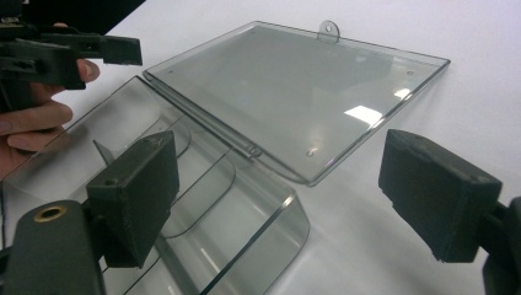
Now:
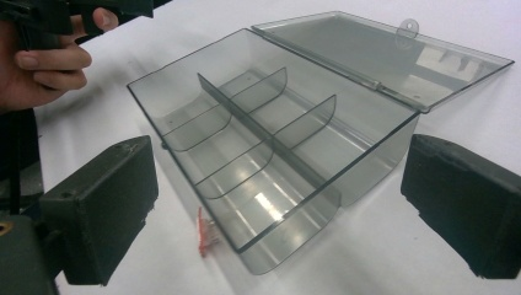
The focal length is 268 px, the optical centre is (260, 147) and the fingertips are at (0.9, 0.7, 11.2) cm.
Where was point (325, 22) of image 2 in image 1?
[242, 38]
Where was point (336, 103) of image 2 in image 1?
[232, 161]
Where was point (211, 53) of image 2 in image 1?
[109, 110]
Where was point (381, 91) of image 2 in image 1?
[257, 159]
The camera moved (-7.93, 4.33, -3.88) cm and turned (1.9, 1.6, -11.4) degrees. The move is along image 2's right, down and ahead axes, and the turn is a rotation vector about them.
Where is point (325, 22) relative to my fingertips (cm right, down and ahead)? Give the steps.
Match in image 1: (242, 38)
Lens distortion: small
Corrected for the turn = (242, 38) rotated by (-1.9, -1.6, 11.4) degrees = (256, 46)
Parallax in x = 256 - 325 = -69 px
Pixels from centre = 256 - 260 = -4 px
Depth = (focal length * move right - pixels from centre * move ahead) / parallax = (268 * (-7.93) - (-4) * (-3.88)) / (-69) = (-2125.24 - 15.52) / (-69) = -2140.76 / (-69) = 31.0 cm
Right of the camera = (x - centre x) * depth / focal length = (325 - 260) * 31.0 / 268 = 7.5 cm
Down from the camera = (y - centre y) * depth / focal length = (22 - 147) * 31.0 / 268 = -14.5 cm
Offset = (right, down, depth) - fingertips = (7.5, -14.5, 31.0) - (0.9, 0.7, 11.2) = (6.6, -15.2, 19.8) cm
Between the fingers? no
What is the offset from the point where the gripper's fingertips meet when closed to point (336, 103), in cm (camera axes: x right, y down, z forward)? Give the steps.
Match in image 1: (232, 161)
Lens distortion: small
Corrected for the turn = (232, 161) rotated by (-1.9, -1.6, 11.4) degrees = (221, 163)
Parallax in x = 221 - 336 = -115 px
Pixels from centre = 221 - 260 = -39 px
Depth = (focal length * move right - pixels from centre * move ahead) / parallax = (268 * (-7.93) - (-39) * (-3.88)) / (-115) = (-2125.24 - 151.32) / (-115) = -2276.56 / (-115) = 19.8 cm
Right of the camera = (x - centre x) * depth / focal length = (336 - 260) * 19.8 / 268 = 5.6 cm
Down from the camera = (y - centre y) * depth / focal length = (103 - 147) * 19.8 / 268 = -3.3 cm
Offset = (right, down, depth) - fingertips = (5.6, -3.3, 19.8) - (0.9, 0.7, 11.2) = (4.7, -4.0, 8.6) cm
Between the fingers? no
